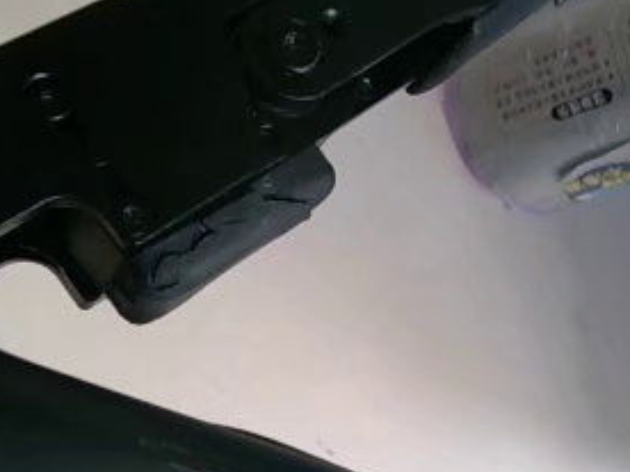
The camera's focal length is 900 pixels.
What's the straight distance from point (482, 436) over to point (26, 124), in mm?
Just about 279 millimeters.

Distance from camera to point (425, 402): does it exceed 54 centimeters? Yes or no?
No

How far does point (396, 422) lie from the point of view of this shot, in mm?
I'd estimate 349 millimeters.

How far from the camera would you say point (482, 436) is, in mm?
The camera is 331 millimeters from point (482, 436).

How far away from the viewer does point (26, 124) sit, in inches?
Roughly 3.1 inches.

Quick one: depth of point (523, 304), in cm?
The camera is 27.4 centimeters from point (523, 304).

